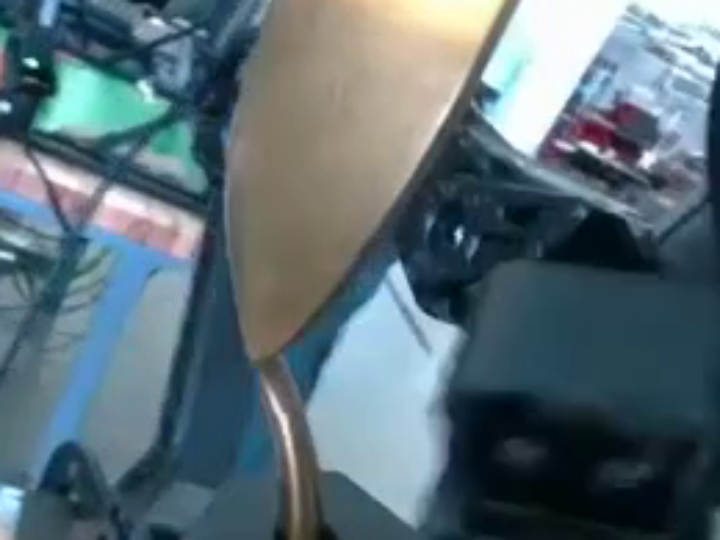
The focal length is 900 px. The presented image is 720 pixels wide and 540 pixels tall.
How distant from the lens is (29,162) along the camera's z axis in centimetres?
159.3

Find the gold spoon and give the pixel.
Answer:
(369, 95)

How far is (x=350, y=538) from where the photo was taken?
3.33 inches

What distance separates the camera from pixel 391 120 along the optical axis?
0.087m

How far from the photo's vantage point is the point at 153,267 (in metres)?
1.582

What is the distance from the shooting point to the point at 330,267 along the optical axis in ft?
0.286

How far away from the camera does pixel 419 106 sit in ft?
0.281

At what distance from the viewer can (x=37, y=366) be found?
225.9cm

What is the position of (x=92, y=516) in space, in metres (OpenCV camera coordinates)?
(-0.198, 0.182, 0.630)

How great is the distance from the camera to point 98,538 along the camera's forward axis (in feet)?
1.925
